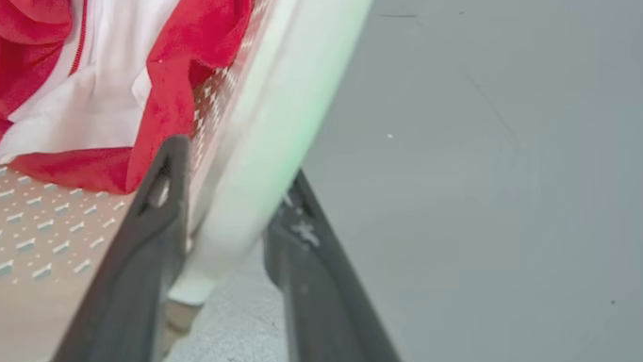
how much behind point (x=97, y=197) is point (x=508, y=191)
89 millimetres
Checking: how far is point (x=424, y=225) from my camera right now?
280 millimetres
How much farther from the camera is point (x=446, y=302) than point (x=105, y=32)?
96 millimetres
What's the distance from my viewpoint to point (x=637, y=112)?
283 millimetres
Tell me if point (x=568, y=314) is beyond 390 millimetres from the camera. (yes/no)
No
